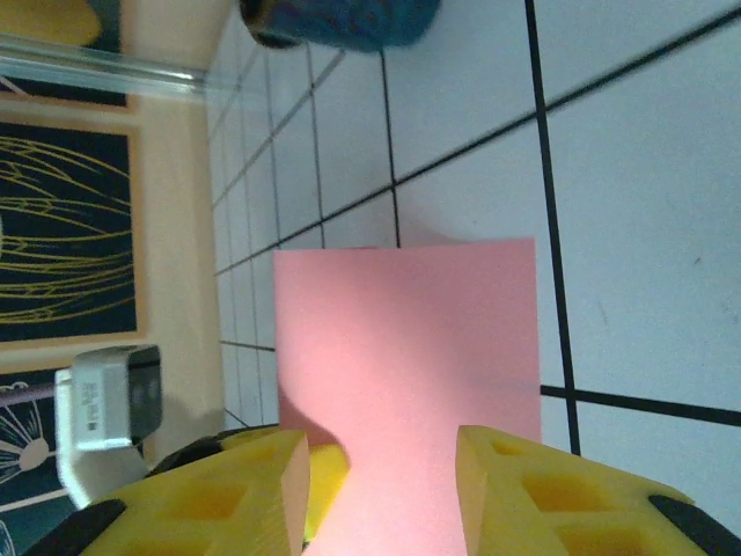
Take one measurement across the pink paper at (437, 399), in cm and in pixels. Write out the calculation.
Physical size ≈ 11.5 cm
Endpoints: (280, 406), (538, 396)
Size in the image = √((538 − 280)² + (406 − 396)²) = 258 px
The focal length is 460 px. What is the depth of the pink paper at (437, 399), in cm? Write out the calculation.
Depth = focal length × physical size ÷ size in the image = 460 × 11.5 ÷ 258 = 20.5 cm
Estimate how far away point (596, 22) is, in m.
0.143
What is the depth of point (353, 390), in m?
0.210
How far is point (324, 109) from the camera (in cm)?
32.3
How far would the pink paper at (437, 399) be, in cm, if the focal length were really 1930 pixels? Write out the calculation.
Depth = focal length × physical size ÷ size in the image = 1930 × 11.5 ÷ 258 = 86.0 cm
